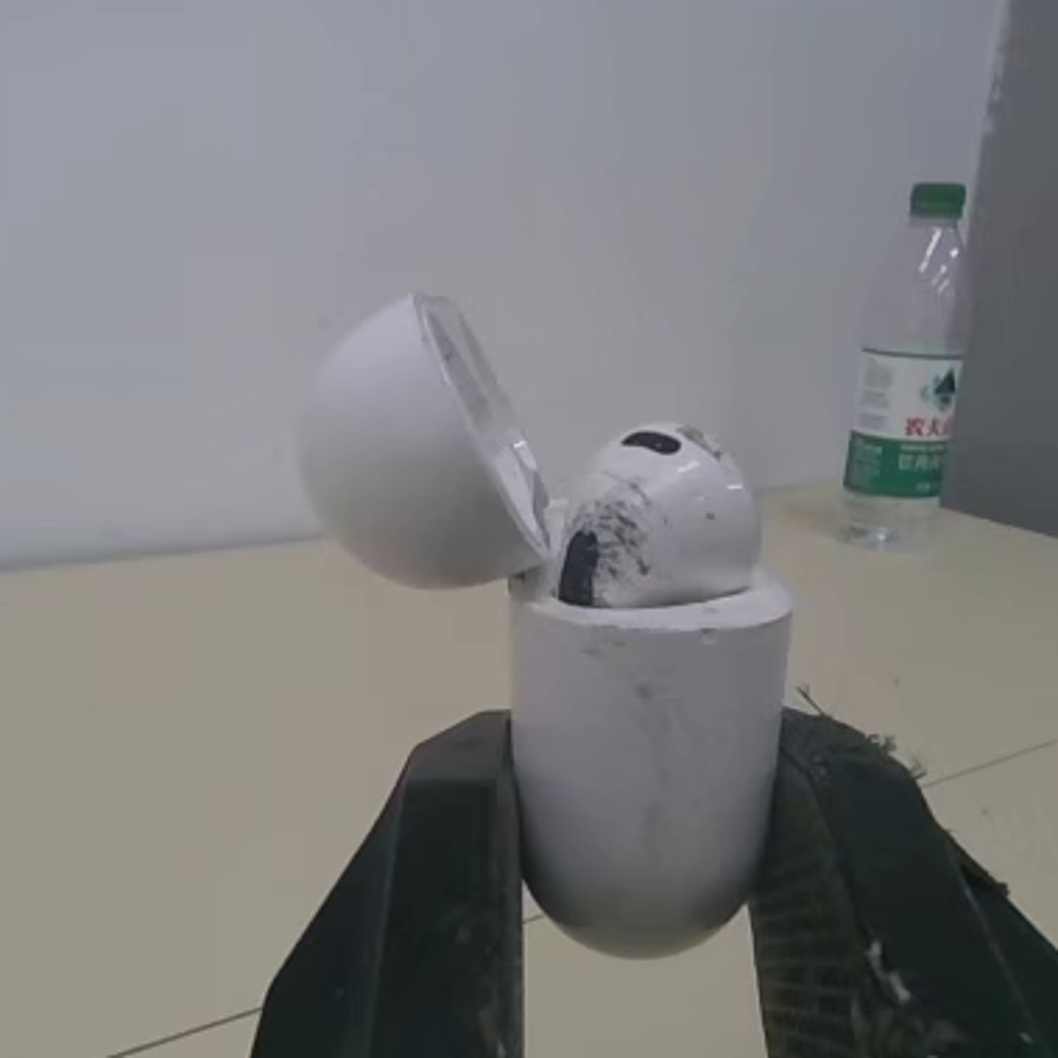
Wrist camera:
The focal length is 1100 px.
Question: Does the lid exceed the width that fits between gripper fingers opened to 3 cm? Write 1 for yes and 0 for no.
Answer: 0

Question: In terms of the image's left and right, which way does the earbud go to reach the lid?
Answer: left

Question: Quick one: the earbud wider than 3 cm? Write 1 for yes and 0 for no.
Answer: 0

